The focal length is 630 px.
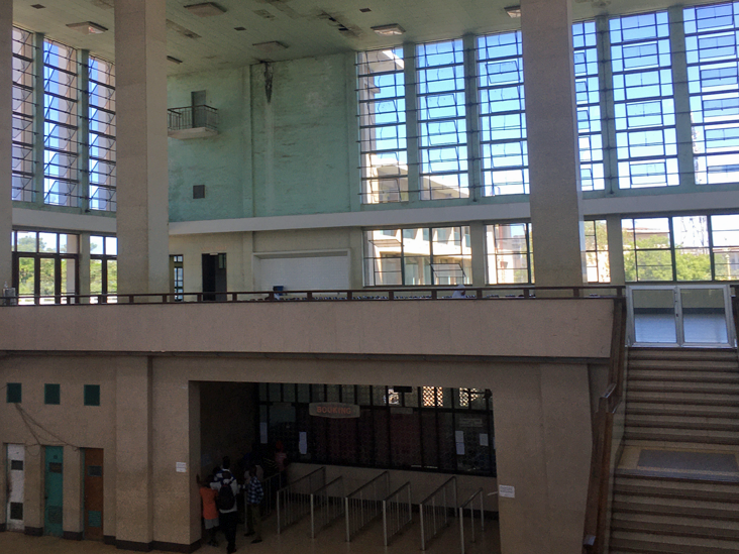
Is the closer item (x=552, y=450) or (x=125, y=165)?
(x=552, y=450)

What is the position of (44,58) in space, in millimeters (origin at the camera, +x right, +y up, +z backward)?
(-11211, 7571, -21180)

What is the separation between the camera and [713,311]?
33.9 ft

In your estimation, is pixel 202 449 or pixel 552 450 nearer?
pixel 552 450

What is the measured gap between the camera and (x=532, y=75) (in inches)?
459

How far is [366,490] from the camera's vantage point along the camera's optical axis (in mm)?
15363

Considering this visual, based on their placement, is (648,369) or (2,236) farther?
(2,236)

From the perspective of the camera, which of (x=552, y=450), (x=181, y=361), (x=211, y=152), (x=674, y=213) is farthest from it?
(x=211, y=152)

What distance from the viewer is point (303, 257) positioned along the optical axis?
892 inches

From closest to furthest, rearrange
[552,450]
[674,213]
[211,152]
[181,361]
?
[552,450], [181,361], [674,213], [211,152]

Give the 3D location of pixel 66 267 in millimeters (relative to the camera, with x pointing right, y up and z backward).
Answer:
(-10959, 329, -22199)

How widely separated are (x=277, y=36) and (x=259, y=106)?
307cm

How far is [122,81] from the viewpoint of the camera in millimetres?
14264

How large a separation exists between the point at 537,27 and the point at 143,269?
942cm

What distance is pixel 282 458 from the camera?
1527 centimetres

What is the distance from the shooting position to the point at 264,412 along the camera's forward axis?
1643 centimetres

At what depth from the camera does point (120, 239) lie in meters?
14.1

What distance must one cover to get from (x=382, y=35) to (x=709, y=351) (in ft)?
51.4

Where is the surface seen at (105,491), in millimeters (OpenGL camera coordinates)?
(-5363, -4369, -12532)

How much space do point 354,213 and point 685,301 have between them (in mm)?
12703

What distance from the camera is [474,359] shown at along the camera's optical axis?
1054 centimetres

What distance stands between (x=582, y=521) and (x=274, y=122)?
57.9 feet

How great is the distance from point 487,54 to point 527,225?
589 centimetres
